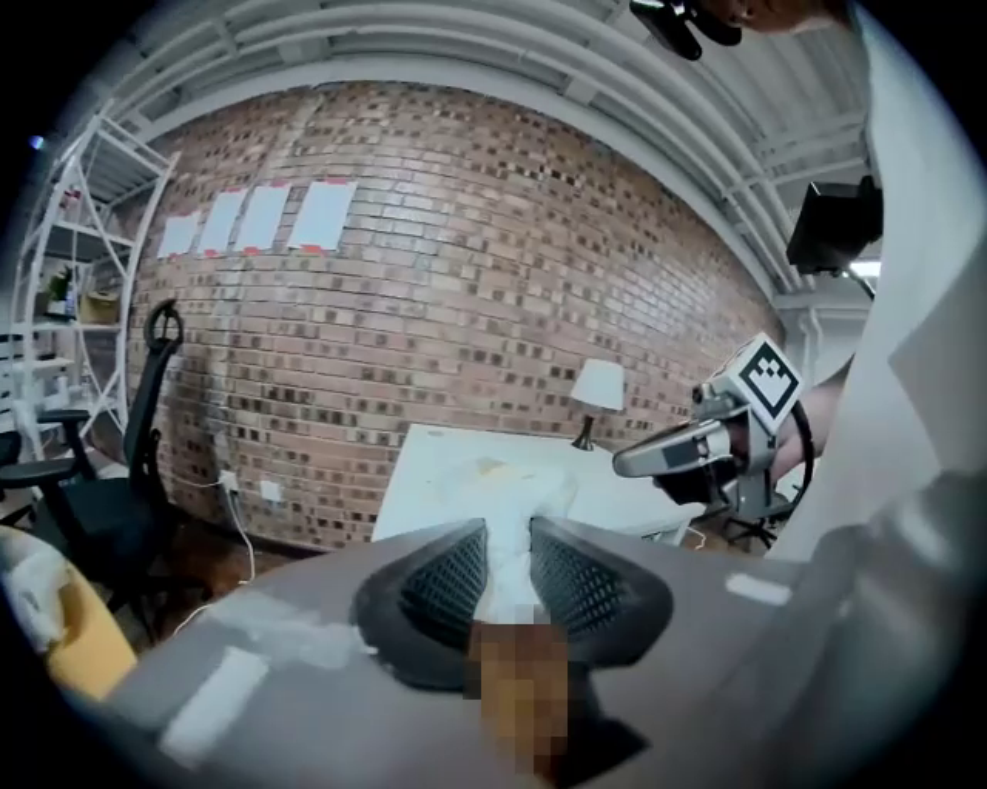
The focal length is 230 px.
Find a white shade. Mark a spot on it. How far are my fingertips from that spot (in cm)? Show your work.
Where the fingertips would meet: pixel (515, 509), depth ≈ 11.0 cm
White shade: pixel (602, 379), depth ≈ 83.5 cm
Ahead = object depth − fingertip depth = 83.5 − 11.0 = 72.5 cm
Right of the fingertips ≈ 37.9 cm
Down from the fingertips ≈ -13.8 cm
Distance = √(ahead² + right² + down²) = √(72.5² + 37.9² + (-13.8)²) = 83.0 cm
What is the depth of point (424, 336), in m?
0.811
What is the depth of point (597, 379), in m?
0.840
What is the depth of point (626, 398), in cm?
111.1
